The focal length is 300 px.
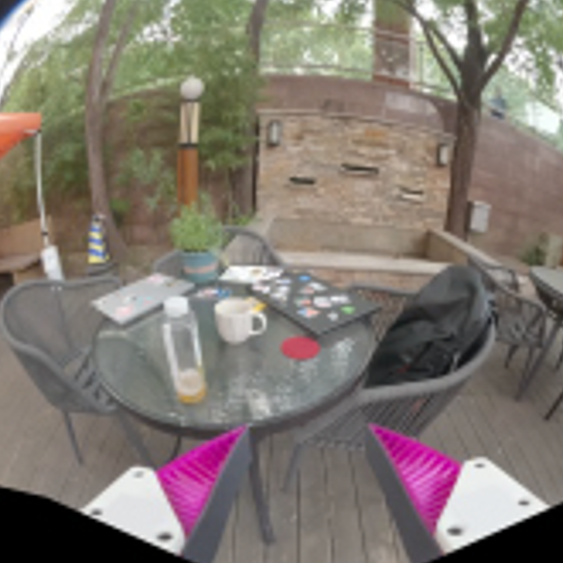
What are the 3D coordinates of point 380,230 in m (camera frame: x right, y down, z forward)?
(1.271, -0.690, 3.708)

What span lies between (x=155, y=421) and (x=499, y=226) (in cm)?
482.4

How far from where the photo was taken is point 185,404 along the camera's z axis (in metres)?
0.523

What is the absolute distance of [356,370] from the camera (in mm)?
606

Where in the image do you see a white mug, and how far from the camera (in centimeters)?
(237, 319), 68.0 centimeters

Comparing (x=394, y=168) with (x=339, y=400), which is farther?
(x=394, y=168)

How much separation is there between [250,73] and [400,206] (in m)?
2.513

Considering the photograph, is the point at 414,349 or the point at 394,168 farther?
the point at 394,168

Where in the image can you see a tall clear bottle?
(182, 349)

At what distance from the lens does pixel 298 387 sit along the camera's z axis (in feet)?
1.860

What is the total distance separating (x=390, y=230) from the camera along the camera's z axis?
3.701 m

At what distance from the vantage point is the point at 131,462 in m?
0.996

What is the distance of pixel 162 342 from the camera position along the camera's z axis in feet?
2.335

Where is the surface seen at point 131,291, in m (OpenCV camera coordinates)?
(-0.531, 0.024, 0.955)

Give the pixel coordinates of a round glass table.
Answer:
(141, 359)

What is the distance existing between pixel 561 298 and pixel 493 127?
3.465 m

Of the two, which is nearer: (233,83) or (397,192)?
(233,83)

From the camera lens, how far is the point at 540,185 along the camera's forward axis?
10.537ft

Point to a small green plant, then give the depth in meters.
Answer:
[199,237], 1.003 meters

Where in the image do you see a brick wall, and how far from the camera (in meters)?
(366, 165), 3.429 meters

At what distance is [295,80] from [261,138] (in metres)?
0.905

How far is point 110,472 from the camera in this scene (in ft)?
3.013
